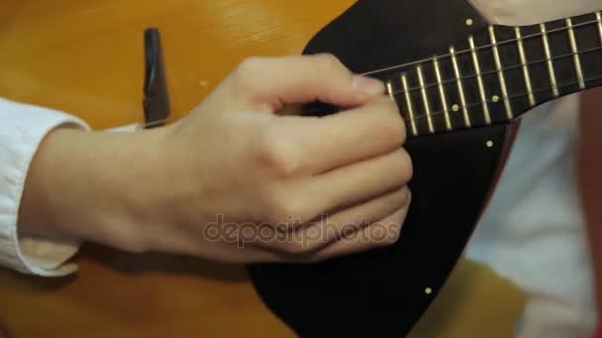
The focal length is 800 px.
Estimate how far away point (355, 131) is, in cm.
32.9
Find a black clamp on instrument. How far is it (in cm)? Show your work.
Location: (154, 81)
Edges: (152, 28), (156, 126)
Size in pixels = sqrt((156 - 152)**2 + (126 - 28)**2) = 98 px
Real size ~ 4.8 cm
Depth = focal length * real size / size in pixels = 800 * 4.8 / 98 = 39.2 cm
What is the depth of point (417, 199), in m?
0.372
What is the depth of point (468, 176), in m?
0.366
